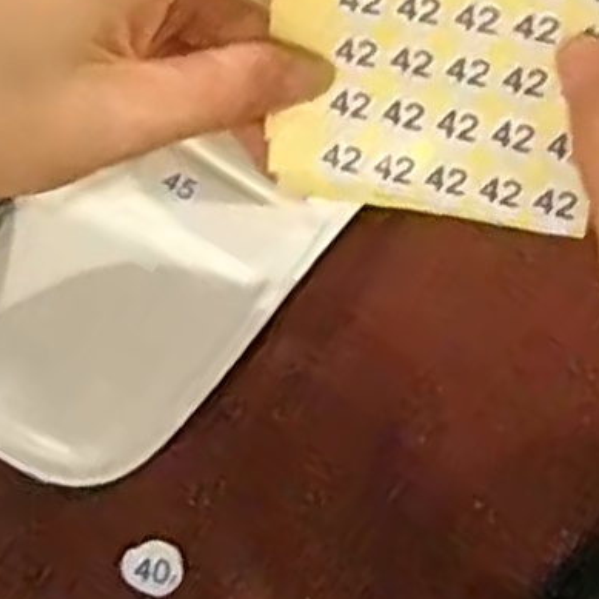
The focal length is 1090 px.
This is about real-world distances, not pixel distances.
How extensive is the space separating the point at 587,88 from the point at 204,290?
13.2 centimetres

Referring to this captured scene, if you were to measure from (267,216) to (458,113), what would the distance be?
0.266 feet

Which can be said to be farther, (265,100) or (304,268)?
(304,268)

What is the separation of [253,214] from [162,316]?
0.042 metres

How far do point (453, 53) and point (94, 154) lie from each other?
9.0 centimetres

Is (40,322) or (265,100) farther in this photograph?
(40,322)

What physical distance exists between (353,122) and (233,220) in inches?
2.61

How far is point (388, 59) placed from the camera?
0.270m

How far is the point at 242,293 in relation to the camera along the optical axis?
32.6 cm

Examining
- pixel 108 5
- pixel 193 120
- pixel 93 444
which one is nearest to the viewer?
pixel 108 5

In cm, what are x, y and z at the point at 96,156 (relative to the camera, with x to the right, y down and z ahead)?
(-4.7, -3.3, 25.4)

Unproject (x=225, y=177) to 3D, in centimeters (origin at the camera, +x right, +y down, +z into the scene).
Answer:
(-2.3, -3.7, 33.4)

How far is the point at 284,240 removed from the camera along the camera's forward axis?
0.331 meters

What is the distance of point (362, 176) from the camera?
11.22 inches

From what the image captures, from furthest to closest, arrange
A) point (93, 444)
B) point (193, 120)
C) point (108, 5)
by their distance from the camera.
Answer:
1. point (93, 444)
2. point (193, 120)
3. point (108, 5)

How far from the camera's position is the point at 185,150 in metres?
0.334

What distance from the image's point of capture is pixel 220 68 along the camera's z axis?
256 mm

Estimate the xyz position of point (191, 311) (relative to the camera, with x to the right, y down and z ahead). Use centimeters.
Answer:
(-3.2, 0.4, 32.4)

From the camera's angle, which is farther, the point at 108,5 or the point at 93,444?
the point at 93,444

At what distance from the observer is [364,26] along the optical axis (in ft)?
0.874

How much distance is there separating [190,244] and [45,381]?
0.059 m

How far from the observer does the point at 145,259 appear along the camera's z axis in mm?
330

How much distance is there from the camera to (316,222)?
33.1cm
